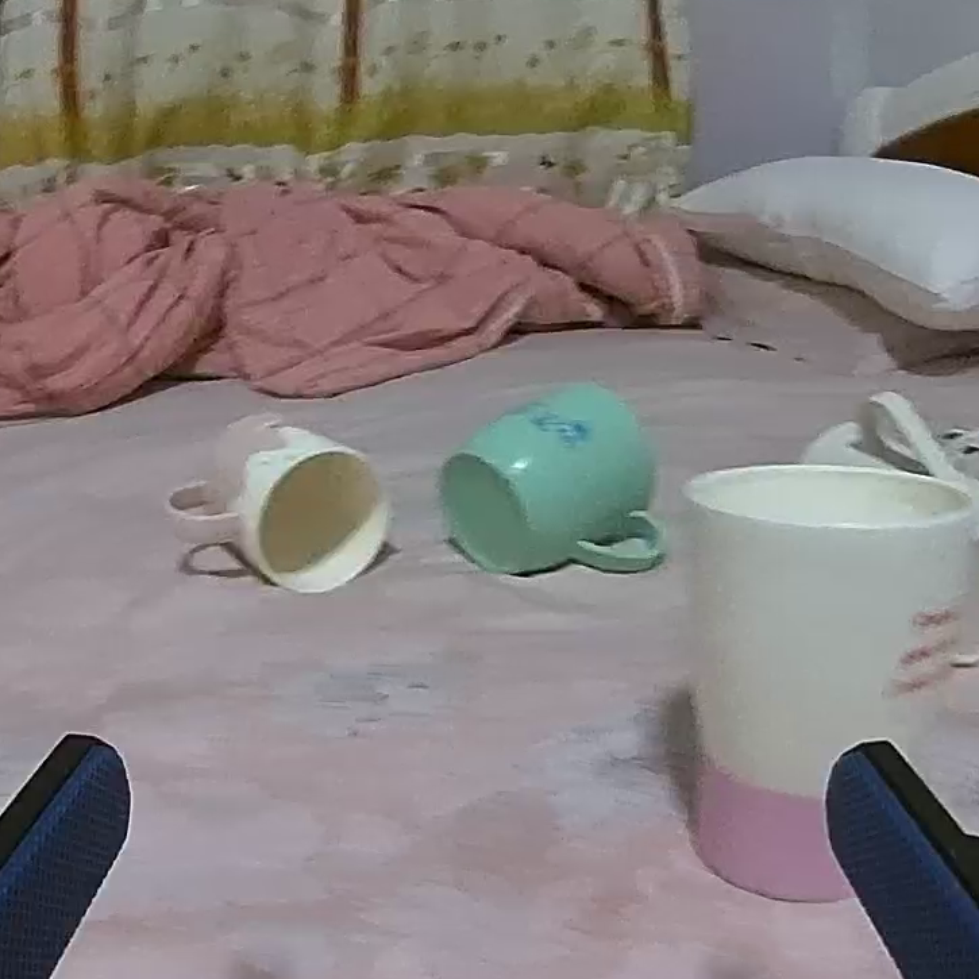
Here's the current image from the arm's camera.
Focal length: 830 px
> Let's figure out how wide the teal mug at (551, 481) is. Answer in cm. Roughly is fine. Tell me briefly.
The width of the teal mug at (551, 481) is 12 centimeters.
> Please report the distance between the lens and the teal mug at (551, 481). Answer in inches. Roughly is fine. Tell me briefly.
The depth of the teal mug at (551, 481) is 16 inches.
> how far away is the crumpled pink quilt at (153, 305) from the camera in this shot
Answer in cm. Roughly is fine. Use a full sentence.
The crumpled pink quilt at (153, 305) has a depth from the camera of 94 centimeters.
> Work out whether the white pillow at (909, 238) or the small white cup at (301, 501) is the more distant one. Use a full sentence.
Of the white pillow at (909, 238) and the small white cup at (301, 501), the one farther from the camera is the white pillow.
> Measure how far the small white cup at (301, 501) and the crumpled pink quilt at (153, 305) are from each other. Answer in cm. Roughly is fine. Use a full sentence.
The direct distance between the small white cup at (301, 501) and the crumpled pink quilt at (153, 305) works out to 63 centimeters.
